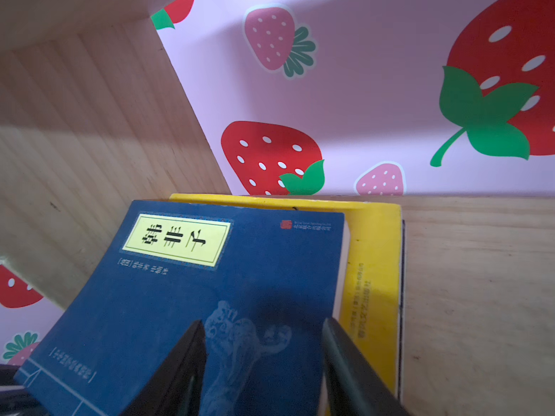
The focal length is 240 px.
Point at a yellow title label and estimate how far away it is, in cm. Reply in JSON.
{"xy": [176, 238], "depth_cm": 16.6}
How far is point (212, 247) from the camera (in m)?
0.151
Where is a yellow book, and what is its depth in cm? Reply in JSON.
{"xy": [371, 317], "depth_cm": 11.1}
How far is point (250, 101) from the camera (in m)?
0.361
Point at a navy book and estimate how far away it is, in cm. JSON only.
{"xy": [245, 269], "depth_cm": 13.4}
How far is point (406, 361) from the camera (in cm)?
13.2
